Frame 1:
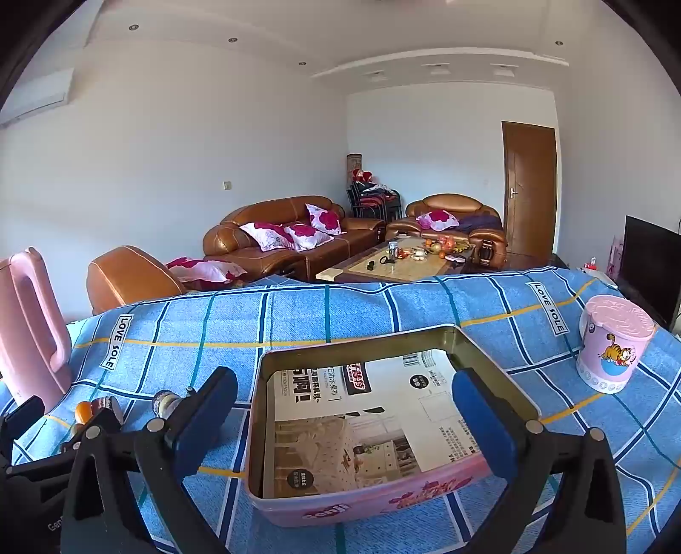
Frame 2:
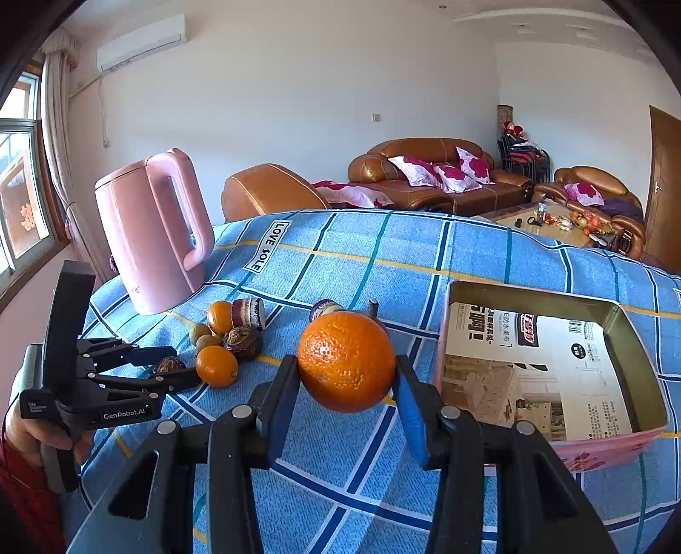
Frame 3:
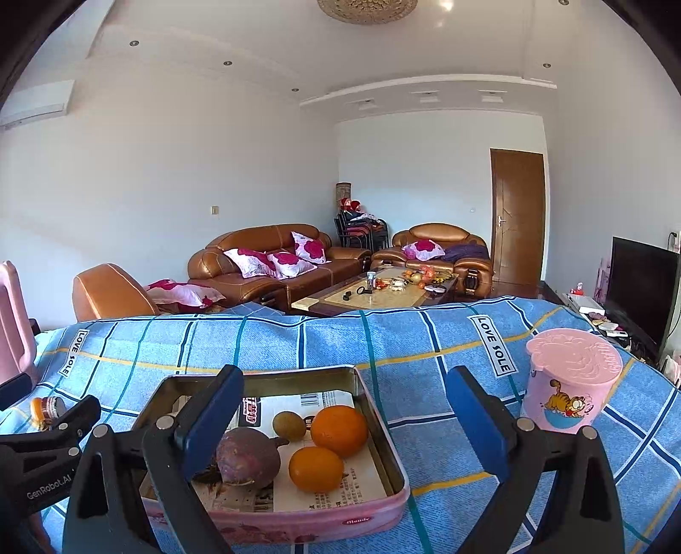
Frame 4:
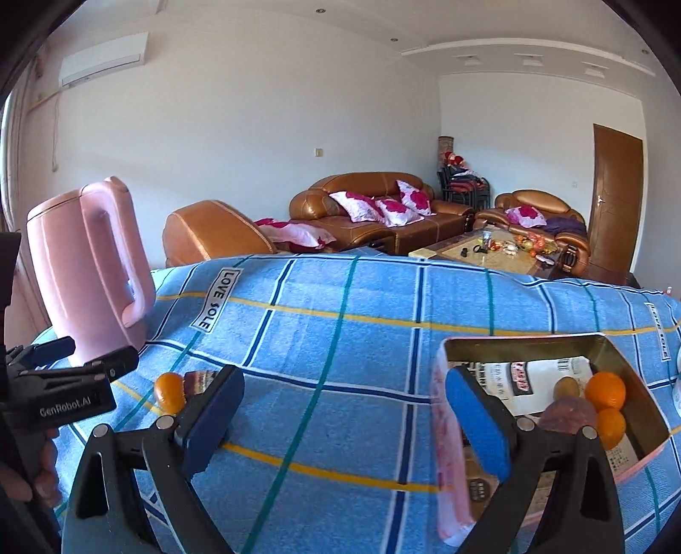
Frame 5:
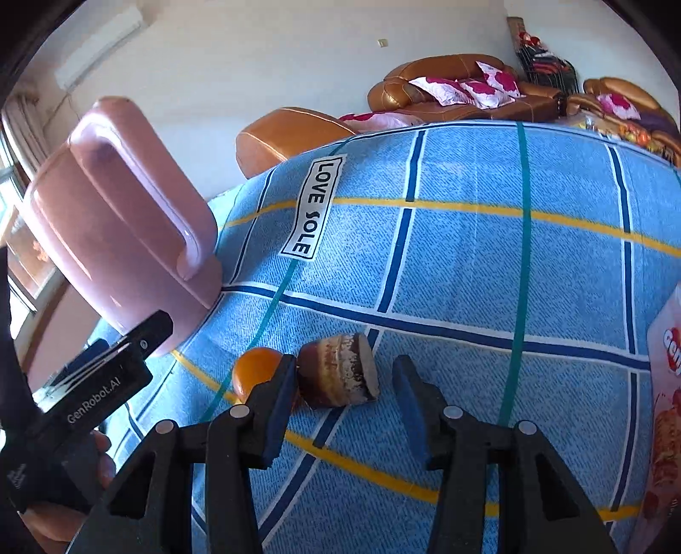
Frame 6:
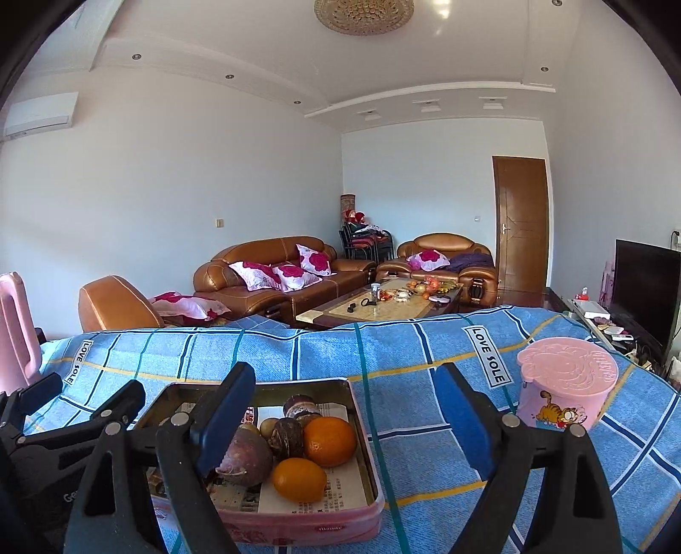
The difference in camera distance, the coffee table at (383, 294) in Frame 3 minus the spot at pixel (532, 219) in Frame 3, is -5.0 feet.
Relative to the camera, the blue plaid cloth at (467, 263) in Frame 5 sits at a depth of 0.5 feet.
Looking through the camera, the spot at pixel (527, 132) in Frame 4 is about 8.6 feet away.
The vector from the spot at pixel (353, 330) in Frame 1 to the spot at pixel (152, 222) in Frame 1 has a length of 7.6 feet.
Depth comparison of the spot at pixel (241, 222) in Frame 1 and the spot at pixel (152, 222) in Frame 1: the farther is the spot at pixel (241, 222) in Frame 1.
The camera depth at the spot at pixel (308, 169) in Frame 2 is 7.3 feet.
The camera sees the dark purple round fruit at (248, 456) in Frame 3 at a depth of 0.5 feet.
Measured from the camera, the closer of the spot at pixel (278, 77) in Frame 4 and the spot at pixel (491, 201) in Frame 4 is the spot at pixel (278, 77) in Frame 4.
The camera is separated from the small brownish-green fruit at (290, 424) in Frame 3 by 0.7 feet.
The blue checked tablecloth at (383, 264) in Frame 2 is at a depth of 1.0 feet.
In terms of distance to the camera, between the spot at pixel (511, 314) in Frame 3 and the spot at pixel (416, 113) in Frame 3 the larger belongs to the spot at pixel (416, 113) in Frame 3.
